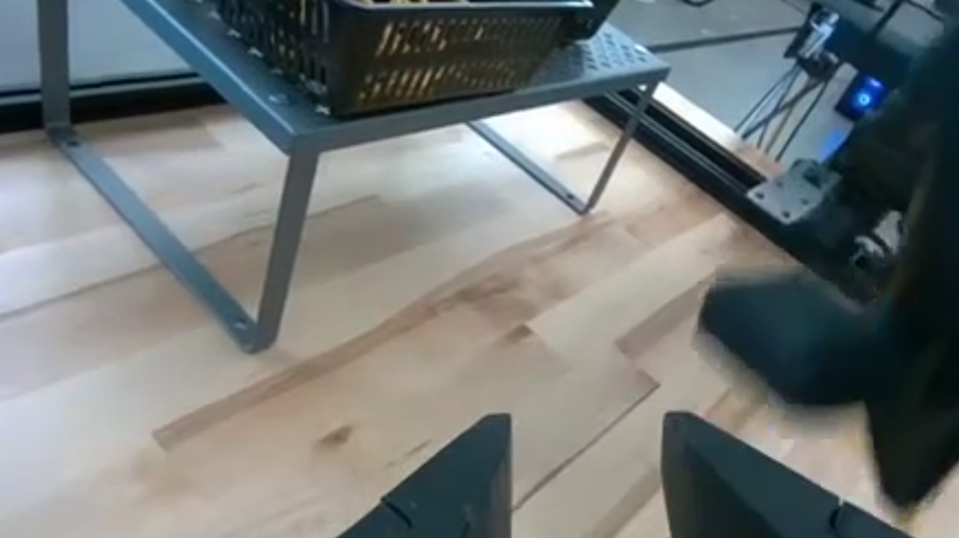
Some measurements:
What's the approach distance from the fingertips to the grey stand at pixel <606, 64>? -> 39 cm
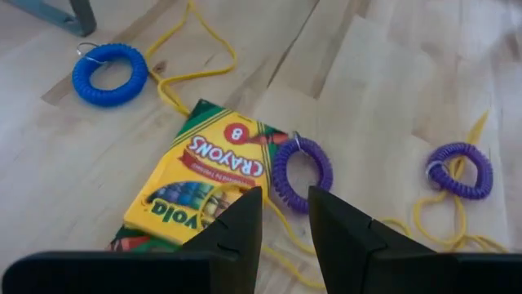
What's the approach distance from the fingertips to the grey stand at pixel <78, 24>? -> 12 cm
